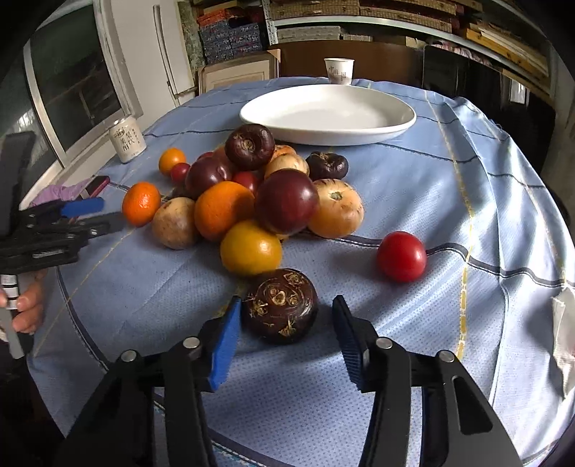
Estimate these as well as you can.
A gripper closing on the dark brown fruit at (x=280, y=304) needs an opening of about 3.9 centimeters.
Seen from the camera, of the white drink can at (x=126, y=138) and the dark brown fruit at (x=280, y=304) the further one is the white drink can.
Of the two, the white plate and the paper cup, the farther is the paper cup.
